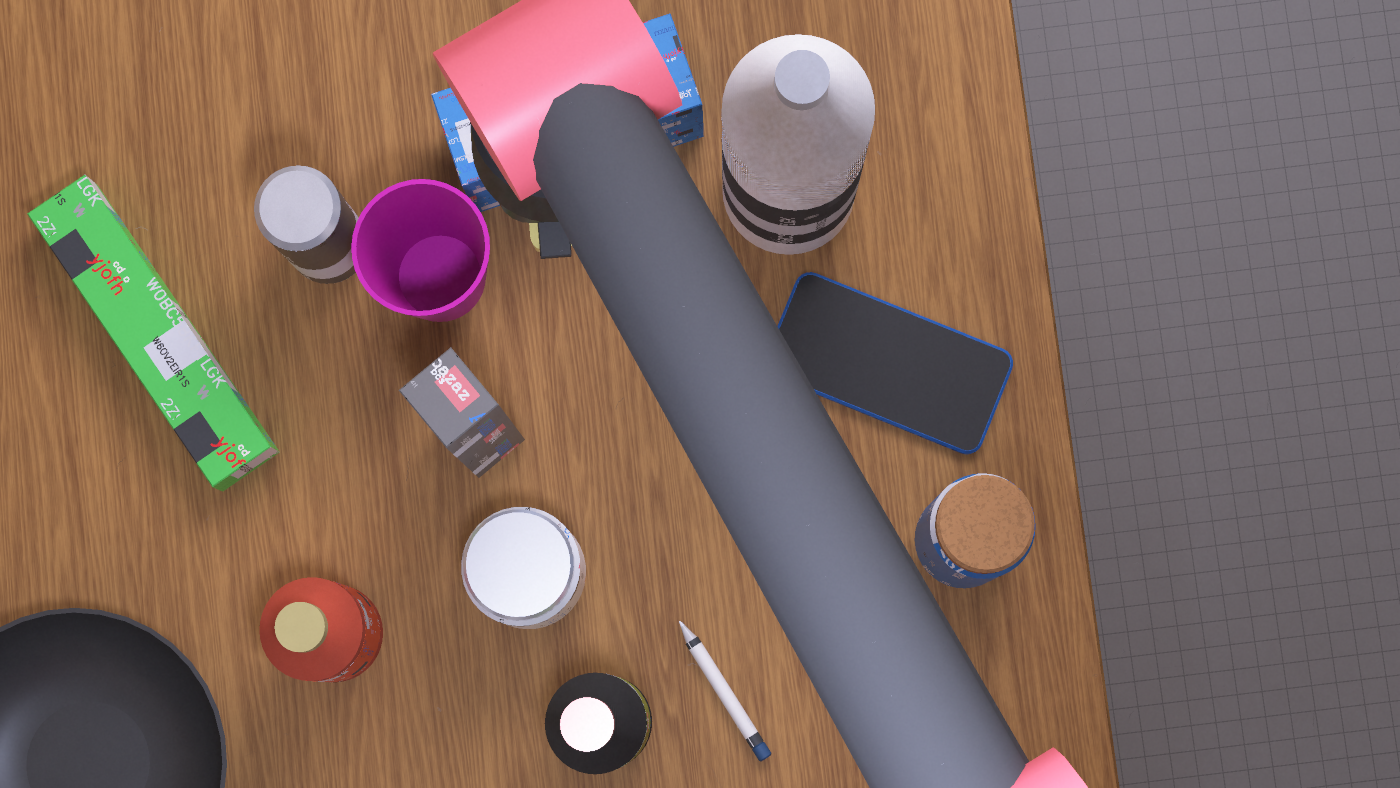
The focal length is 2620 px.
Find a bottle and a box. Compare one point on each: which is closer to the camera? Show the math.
Bottle: pixel (794, 142), depth ≈ 146.6 cm
Box: pixel (153, 333), depth ≈ 168.8 cm
Depths: 146.6 < 168.8
Closer: bottle
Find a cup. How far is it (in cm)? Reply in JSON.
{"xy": [422, 250], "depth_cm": 172.6}
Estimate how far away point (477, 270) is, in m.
1.724
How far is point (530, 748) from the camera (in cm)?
169.1
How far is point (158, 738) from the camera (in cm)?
168.9
